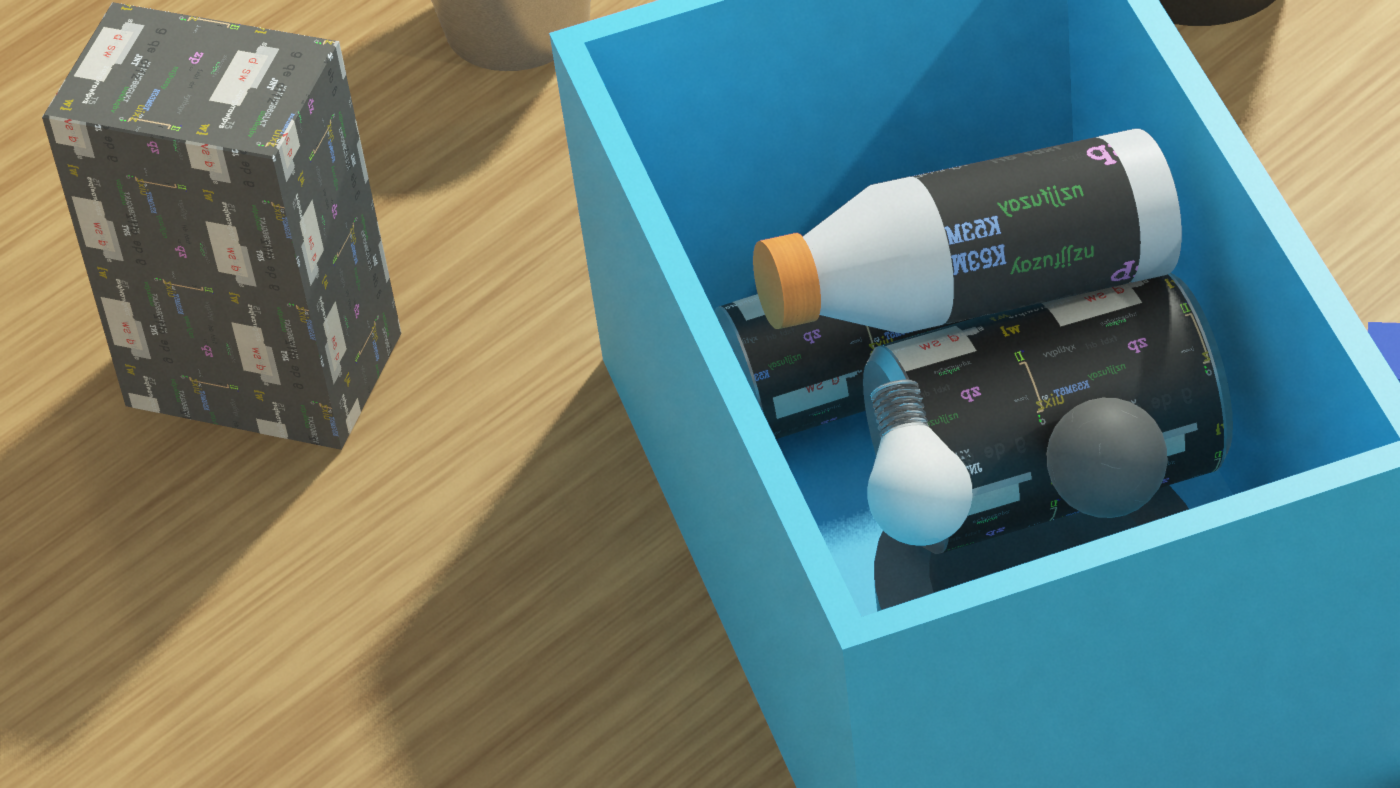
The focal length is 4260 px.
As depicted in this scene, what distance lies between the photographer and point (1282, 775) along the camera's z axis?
1.424 meters

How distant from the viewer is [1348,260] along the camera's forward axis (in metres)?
1.619

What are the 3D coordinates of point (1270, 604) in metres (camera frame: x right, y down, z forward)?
(0.181, 0.067, 1.354)

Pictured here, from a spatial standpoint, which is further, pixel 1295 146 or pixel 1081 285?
pixel 1295 146

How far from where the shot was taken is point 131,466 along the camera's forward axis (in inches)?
63.25

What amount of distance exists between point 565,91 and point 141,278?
0.595 ft

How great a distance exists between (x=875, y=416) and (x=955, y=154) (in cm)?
16.0

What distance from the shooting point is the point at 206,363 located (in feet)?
5.213

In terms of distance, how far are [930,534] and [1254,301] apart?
145 mm

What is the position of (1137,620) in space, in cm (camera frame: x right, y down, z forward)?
(13.7, 7.1, 133.7)

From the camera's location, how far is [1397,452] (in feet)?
4.364

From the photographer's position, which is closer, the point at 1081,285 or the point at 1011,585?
the point at 1011,585

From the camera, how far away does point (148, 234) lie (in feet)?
5.061

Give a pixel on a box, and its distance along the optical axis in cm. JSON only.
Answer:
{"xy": [226, 222], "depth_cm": 152.2}

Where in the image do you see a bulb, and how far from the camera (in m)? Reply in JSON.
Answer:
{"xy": [914, 471], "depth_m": 1.389}

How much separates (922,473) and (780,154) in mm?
211

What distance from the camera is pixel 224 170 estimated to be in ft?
4.924

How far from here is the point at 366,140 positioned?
5.621ft

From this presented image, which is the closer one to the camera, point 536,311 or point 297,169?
point 297,169
